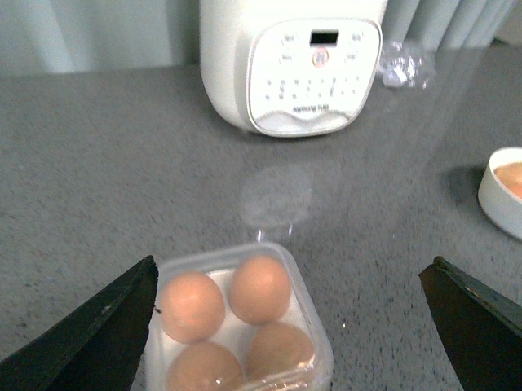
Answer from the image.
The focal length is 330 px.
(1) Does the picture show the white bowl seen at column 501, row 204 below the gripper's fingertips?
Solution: no
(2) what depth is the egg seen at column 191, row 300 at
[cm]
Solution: 18.8 cm
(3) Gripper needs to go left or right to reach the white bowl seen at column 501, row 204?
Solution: right
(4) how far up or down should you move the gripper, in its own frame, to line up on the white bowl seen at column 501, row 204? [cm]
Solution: down: 9.6 cm
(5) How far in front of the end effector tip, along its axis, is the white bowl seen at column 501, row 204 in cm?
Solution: 20.0 cm
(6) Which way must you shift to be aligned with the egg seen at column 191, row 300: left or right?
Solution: left
